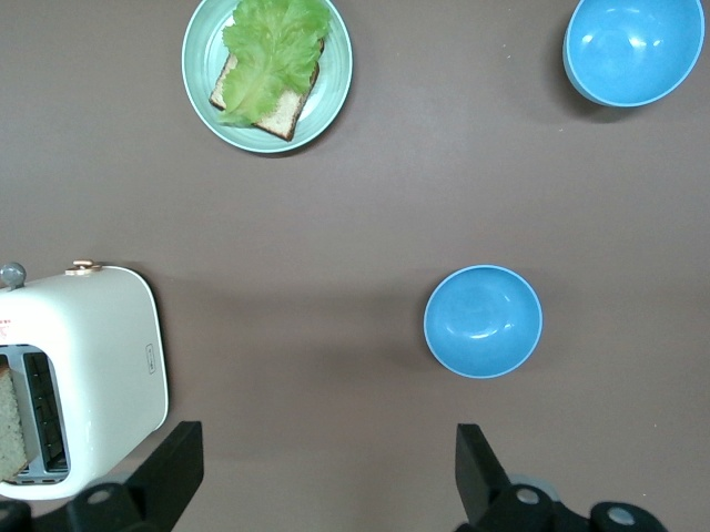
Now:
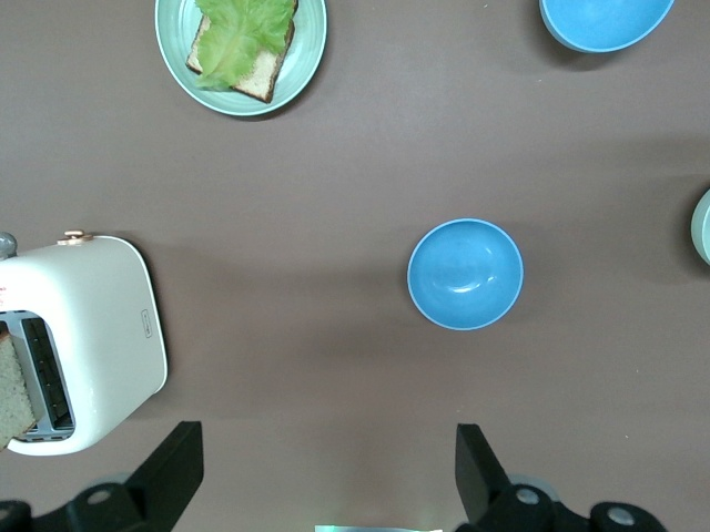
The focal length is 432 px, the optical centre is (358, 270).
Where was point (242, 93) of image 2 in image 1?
[263, 130]
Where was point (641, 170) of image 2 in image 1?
[661, 222]
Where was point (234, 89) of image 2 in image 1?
[256, 126]
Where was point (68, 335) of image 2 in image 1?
[71, 371]
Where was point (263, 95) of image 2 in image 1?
[284, 133]
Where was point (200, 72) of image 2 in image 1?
[223, 108]
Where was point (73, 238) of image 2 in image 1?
[82, 268]
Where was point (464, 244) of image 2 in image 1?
[481, 289]
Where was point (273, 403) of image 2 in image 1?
[276, 446]
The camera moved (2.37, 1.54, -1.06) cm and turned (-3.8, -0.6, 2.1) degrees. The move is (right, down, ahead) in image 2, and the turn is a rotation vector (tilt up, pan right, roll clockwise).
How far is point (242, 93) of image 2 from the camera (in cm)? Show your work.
Match in image 1: (263, 130)
Lens distortion: small
Without the rotation = (263, 130) rotated by (3.8, 0.6, -2.1) degrees = (260, 102)
Parallax in x = 260 − 242 = 18 px
Pixels from centre = 260 − 358 = -98 px
Depth = (focal length × move right − pixels from centre × move ahead) ÷ parallax = (432 × 2.37 − (-98) × (-1.06)) ÷ 18 = (1023.84 − 103.88) ÷ 18 = 919.96 ÷ 18 = 51.1 cm
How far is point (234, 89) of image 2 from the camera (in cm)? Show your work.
Match in image 1: (256, 126)
Lens distortion: small
Without the rotation = (256, 126) rotated by (3.8, 0.6, -2.1) degrees = (252, 98)
Parallax in x = 252 − 234 = 18 px
Pixels from centre = 252 − 358 = -106 px
Depth = (focal length × move right − pixels from centre × move ahead) ÷ parallax = (432 × 2.37 − (-106) × (-1.06)) ÷ 18 = (1023.84 − 112.36) ÷ 18 = 911.48 ÷ 18 = 50.6 cm
